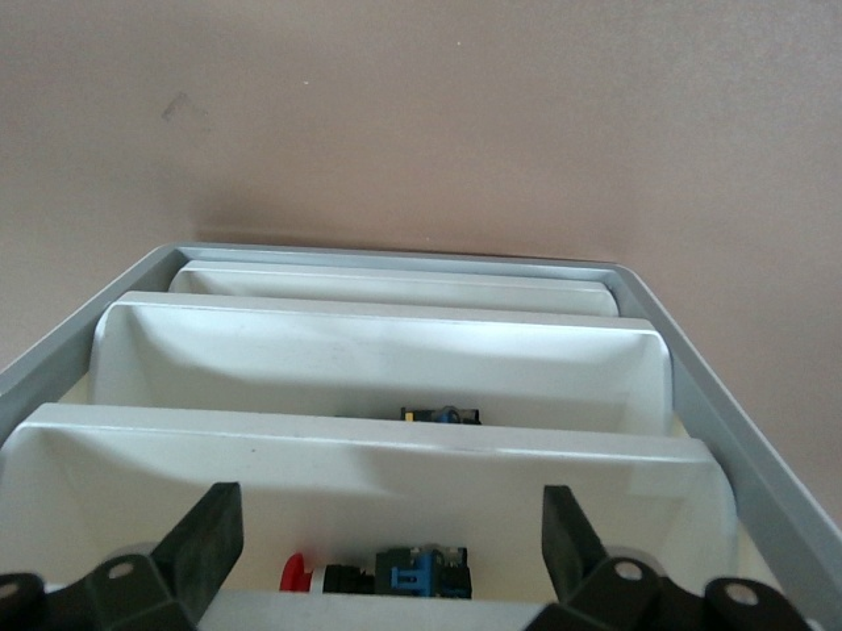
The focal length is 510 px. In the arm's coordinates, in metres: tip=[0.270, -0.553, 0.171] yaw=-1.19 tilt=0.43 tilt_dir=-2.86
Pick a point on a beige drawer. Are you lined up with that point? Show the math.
Beige drawer: pixel (383, 454)
Where the gripper would land: (393, 513)
Error right in the image ≈ -0.005 m
Error up in the image ≈ 0.005 m
Image right, in the arm's axes = (cos(yaw), sin(yaw)) = (cos(-1.19), sin(-1.19)) = (0.372, -0.928)
Image up, in the arm's axes = (-sin(yaw), cos(yaw)) = (0.928, 0.372)
Move = error right · image right + error up · image up = -0.005 · (0.372, -0.928) + 0.005 · (0.928, 0.372) = (0.003, 0.007) m
New position = tip + move = (0.270, -0.553) + (0.003, 0.007) = (0.273, -0.546) m
Length of the move = √(0.003² + 0.007²) = 0.008 m
Lined up (within 0.02 m)? 0.008 < 0.02, so yes
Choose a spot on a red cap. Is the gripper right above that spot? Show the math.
Red cap: pixel (294, 575)
Where the gripper would land: (393, 513)
Error right in the image ≈ -0.046 m
Error up in the image ≈ -0.062 m
Image right, in the arm's axes = (cos(yaw), sin(yaw)) = (cos(-1.19), sin(-1.19)) = (0.372, -0.928)
Image up, in the arm's axes = (-sin(yaw), cos(yaw)) = (0.928, 0.372)
Move = error right · image right + error up · image up = -0.046 · (0.372, -0.928) + (-0.062) · (0.928, 0.372) = (-0.075, 0.020) m
New position = tip + move = (0.270, -0.553) + (-0.075, 0.020) = (0.195, -0.533) m
Length of the move = √((-0.075)² + 0.020²) = 0.078 m
Lined up (within 0.02 m)? 0.078 ≥ 0.02, so no
